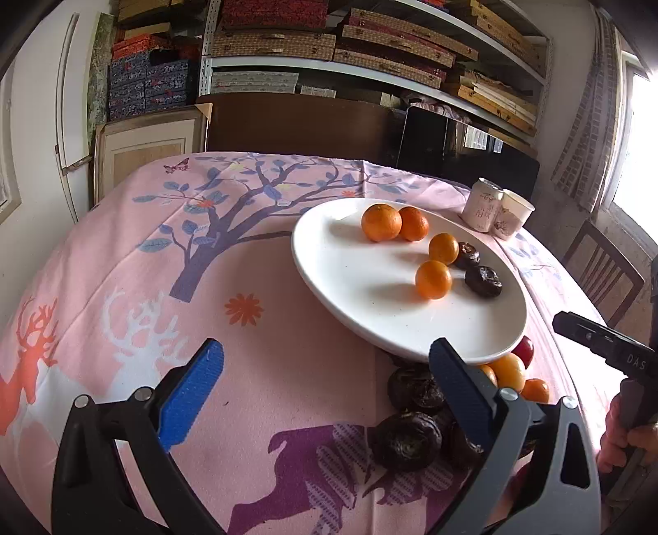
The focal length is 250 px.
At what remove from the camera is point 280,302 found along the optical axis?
209 mm

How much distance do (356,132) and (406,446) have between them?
3.781 ft

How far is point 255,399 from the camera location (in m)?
0.14

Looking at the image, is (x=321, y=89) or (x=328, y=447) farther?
(x=321, y=89)

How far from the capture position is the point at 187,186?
0.36 meters

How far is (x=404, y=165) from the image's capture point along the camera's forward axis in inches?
41.37

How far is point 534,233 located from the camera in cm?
118.5

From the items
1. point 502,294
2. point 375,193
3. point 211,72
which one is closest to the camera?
point 502,294

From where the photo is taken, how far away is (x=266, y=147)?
1000mm

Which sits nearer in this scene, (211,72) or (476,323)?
(476,323)

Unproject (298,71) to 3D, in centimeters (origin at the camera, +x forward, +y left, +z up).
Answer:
(90.6, 12.6, 92.7)

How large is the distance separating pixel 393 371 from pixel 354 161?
51.2 centimetres

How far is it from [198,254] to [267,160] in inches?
12.26

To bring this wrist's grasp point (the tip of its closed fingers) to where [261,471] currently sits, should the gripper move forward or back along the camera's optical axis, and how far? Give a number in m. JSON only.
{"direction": "back", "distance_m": 0.023}

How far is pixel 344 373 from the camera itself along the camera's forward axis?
168 millimetres

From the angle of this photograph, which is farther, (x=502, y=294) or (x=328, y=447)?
(x=502, y=294)

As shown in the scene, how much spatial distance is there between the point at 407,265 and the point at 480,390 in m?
0.21

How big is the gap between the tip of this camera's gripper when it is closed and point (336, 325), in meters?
0.07

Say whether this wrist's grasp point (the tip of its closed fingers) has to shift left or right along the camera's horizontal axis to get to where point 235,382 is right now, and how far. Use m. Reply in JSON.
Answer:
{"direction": "left", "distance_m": 0.060}

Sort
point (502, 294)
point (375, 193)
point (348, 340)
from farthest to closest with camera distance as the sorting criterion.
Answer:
point (375, 193) → point (502, 294) → point (348, 340)

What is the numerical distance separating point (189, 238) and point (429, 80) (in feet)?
4.08

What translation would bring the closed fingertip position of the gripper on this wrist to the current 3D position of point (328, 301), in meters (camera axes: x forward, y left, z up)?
(0.034, -0.002, 0.015)

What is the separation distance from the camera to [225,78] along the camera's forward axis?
0.82m

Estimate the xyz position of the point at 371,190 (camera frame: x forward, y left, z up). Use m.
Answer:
(0.434, -0.082, 0.144)

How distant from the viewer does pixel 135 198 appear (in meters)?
0.29

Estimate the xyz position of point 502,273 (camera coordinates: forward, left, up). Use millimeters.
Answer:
(253, -214, -3)

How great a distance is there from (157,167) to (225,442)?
53.6cm
